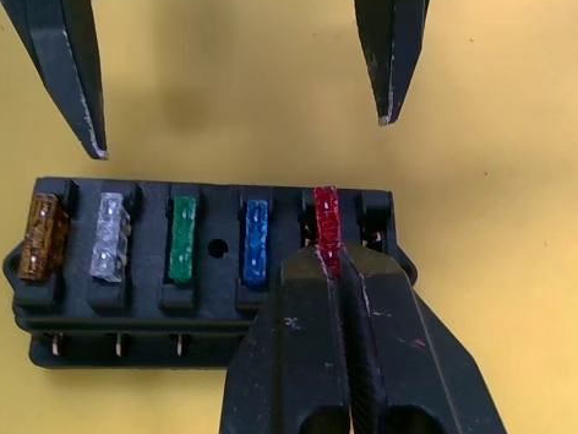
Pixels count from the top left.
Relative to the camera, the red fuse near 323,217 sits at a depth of 11.1 centimeters.
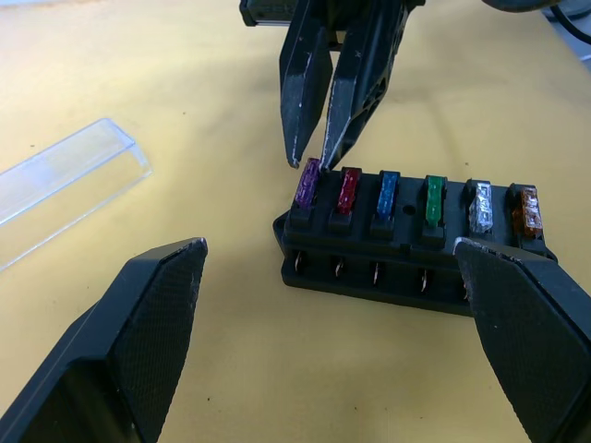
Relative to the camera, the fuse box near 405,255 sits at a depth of 13.5 centimeters.
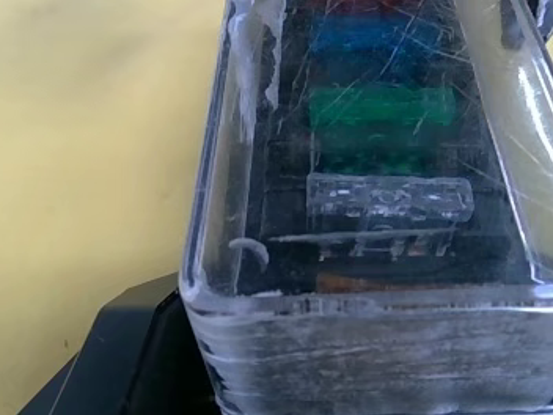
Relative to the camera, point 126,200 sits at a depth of 13.0 centimeters.
